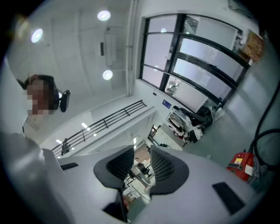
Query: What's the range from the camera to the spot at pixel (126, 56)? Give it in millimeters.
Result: approx. 3021 mm
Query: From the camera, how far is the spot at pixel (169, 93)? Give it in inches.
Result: approx. 120.3 in
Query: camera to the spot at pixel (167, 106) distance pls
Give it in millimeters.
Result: approx. 3056 mm
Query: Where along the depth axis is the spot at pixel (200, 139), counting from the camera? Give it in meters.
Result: approx. 1.702 m
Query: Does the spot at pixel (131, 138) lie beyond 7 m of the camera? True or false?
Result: false
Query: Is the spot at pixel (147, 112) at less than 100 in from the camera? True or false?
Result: false
